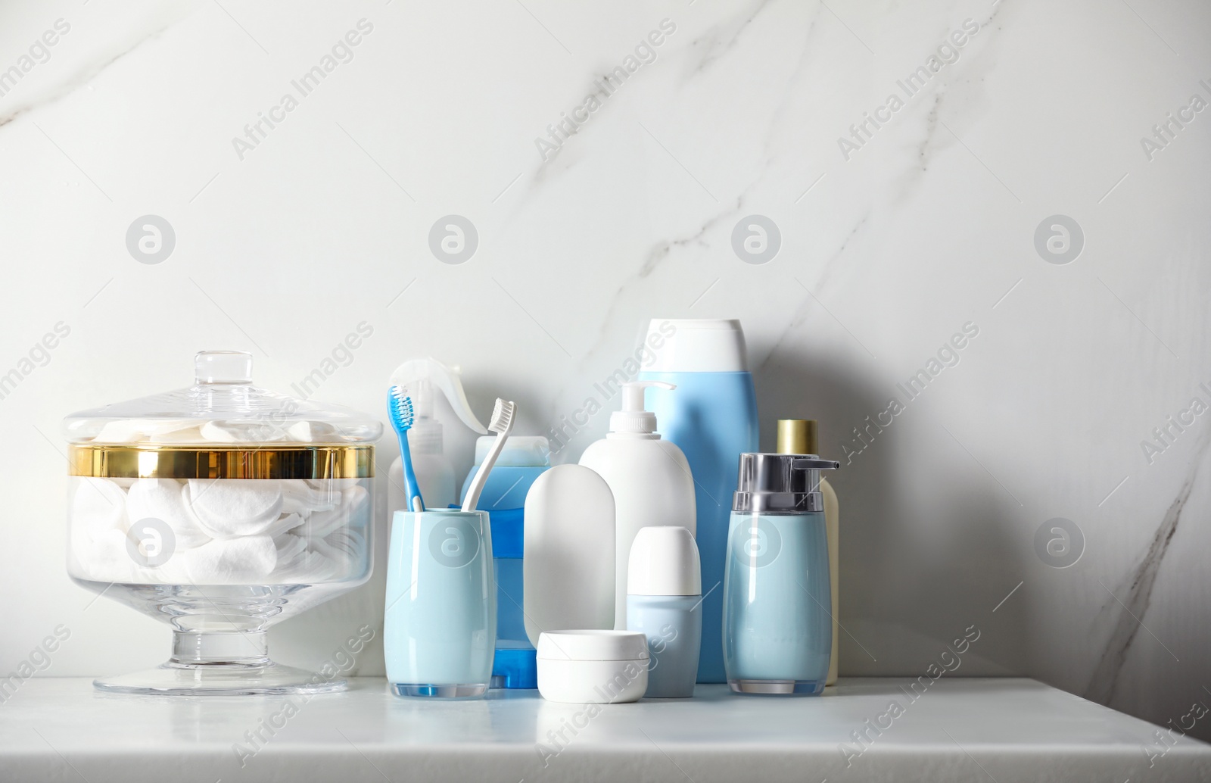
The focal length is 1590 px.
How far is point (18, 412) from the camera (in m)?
1.010
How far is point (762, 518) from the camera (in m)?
0.924
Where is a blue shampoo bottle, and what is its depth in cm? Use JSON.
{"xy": [705, 439], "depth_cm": 98.4}
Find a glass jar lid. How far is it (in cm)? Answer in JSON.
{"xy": [221, 431], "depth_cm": 90.7}
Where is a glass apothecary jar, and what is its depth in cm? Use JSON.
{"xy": [221, 522], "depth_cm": 89.4}
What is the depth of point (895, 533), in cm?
102.6
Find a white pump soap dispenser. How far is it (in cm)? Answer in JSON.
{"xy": [641, 480], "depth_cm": 94.6}
